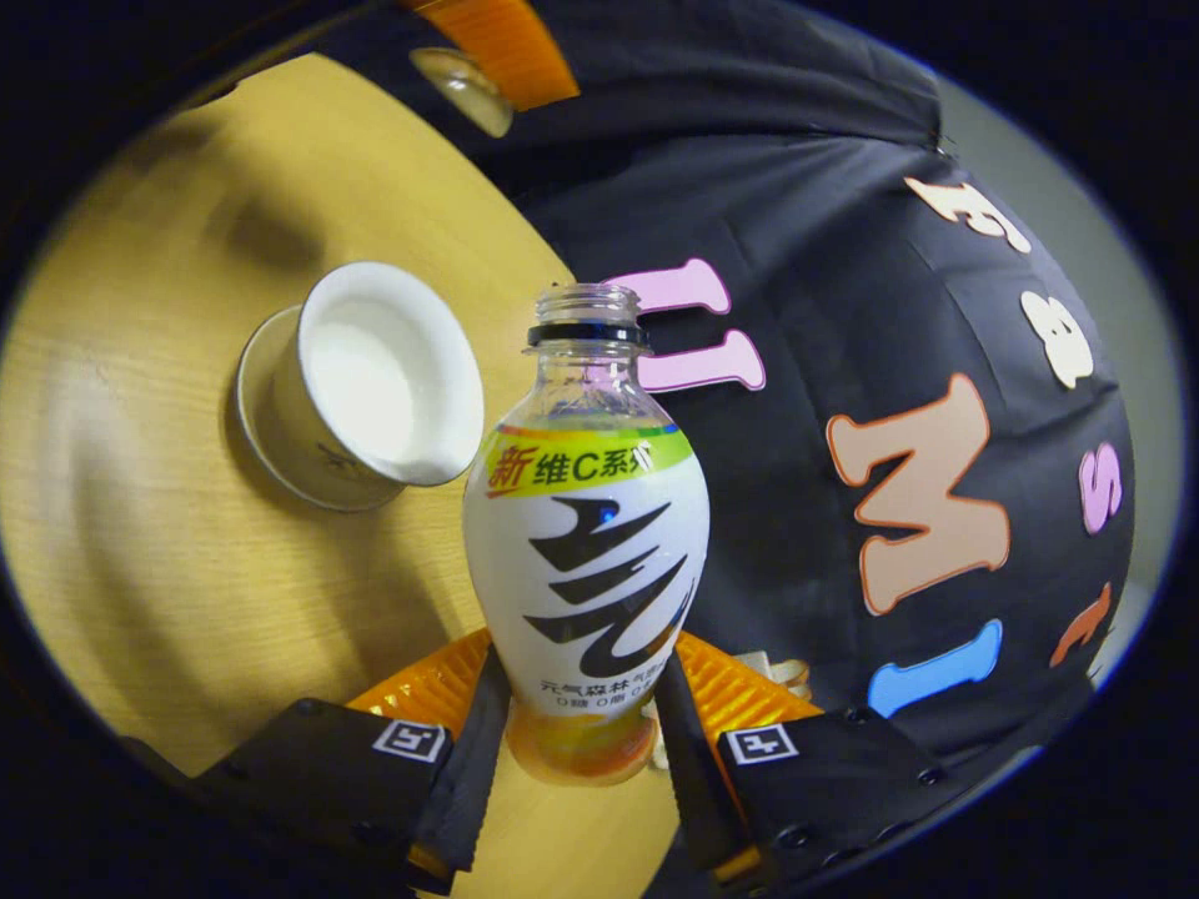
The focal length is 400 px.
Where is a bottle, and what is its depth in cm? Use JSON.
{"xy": [585, 507], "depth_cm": 7.8}
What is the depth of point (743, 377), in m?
0.663
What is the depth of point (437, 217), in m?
0.323
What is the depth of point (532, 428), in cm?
8.9
